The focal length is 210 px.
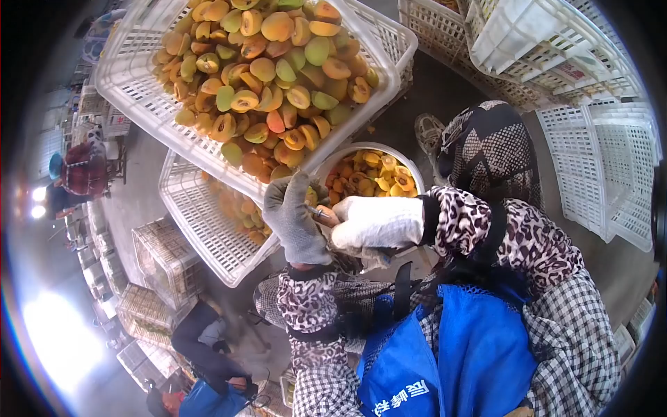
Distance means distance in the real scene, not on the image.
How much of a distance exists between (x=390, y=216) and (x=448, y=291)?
11.2 centimetres

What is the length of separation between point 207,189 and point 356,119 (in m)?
0.814

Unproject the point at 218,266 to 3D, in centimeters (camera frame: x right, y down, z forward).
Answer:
(-43.9, 18.5, 64.1)

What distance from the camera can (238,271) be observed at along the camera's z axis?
690 millimetres

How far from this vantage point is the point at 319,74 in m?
0.304

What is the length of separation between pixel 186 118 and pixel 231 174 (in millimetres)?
163

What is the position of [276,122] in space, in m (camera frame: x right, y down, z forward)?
(-0.123, -0.169, 0.356)

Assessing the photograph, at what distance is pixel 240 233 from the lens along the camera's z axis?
0.835 metres

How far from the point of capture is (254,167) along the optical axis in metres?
0.405

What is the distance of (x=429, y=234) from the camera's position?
0.235 m

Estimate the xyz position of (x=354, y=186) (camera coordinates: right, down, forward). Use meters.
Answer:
(0.029, -0.069, 0.529)

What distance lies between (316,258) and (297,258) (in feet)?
0.084

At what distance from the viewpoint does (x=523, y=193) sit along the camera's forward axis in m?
0.198

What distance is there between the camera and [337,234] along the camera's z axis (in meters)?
0.256

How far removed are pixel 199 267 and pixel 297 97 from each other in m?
1.167

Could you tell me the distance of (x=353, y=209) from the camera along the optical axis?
0.826ft

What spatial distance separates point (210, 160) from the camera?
1.086ft
